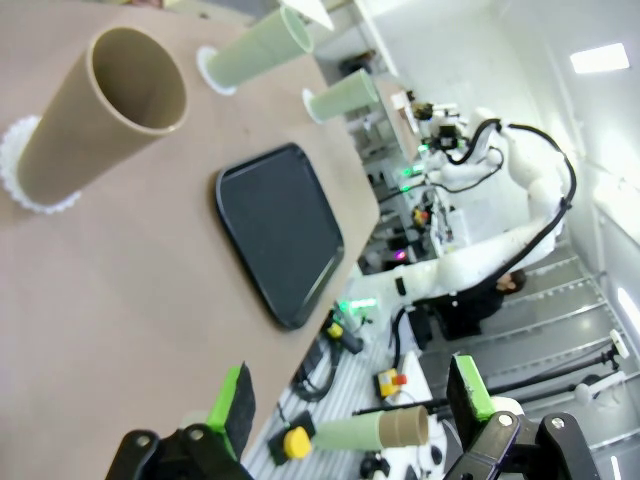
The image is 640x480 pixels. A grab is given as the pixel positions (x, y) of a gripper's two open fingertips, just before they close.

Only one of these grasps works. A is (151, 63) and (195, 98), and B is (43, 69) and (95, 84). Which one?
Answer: B

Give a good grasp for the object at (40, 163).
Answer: [[53, 89], [157, 156]]

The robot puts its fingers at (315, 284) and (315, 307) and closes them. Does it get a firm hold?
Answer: No

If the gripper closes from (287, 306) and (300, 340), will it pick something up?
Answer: Yes

